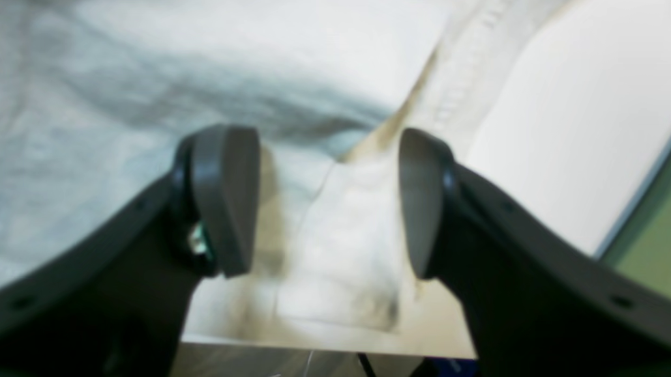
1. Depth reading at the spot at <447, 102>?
14.3 cm
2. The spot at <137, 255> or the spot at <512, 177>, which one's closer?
the spot at <137, 255>
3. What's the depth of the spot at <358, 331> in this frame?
18.4 cm
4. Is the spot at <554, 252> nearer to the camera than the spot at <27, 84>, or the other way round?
the spot at <554, 252>
